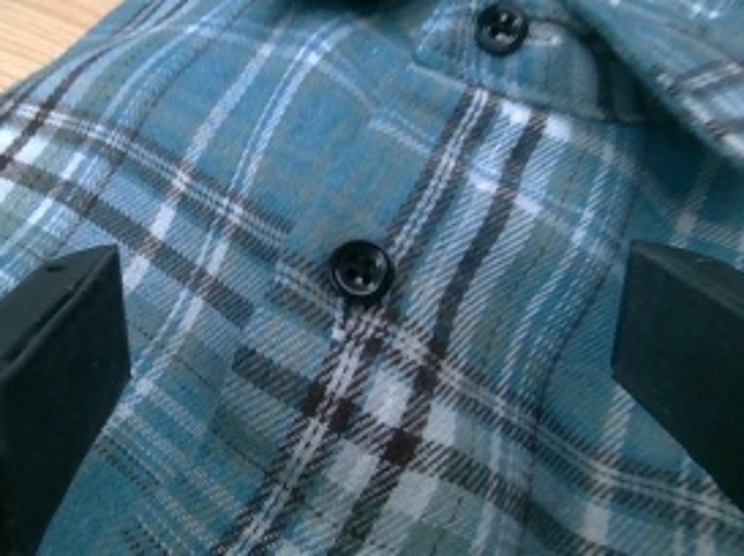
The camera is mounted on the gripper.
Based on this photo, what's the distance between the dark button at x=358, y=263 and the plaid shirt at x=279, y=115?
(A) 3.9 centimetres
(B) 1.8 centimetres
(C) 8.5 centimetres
(A)
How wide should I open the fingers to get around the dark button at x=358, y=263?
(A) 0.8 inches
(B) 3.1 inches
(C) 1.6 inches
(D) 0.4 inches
(D)
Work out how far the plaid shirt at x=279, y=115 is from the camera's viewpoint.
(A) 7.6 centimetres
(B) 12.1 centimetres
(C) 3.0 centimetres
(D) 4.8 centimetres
(B)
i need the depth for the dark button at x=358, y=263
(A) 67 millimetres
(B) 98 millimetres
(B)
